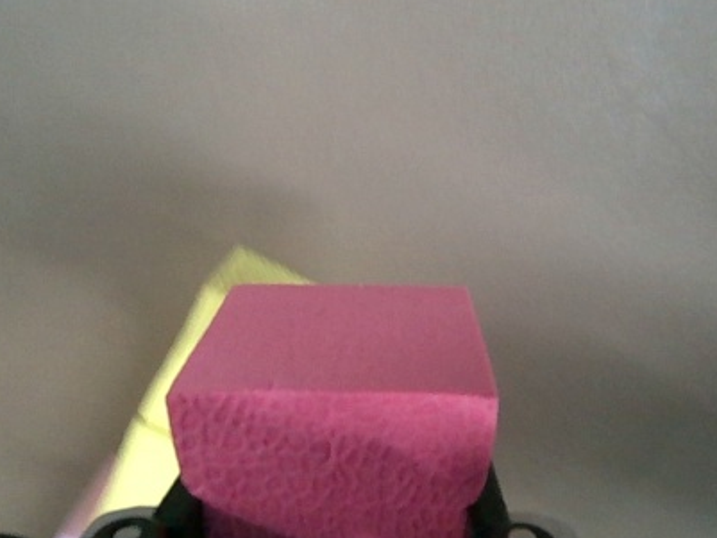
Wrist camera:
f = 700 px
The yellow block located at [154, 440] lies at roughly 10.9 in from the camera.
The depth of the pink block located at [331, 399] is 4.8 in.
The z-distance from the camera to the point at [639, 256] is 12.0 in.
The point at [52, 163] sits 12.1 in from the camera.
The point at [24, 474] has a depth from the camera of 14.0 in.
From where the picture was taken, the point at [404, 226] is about 12.1 in away.
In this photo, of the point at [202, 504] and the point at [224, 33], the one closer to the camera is the point at [202, 504].
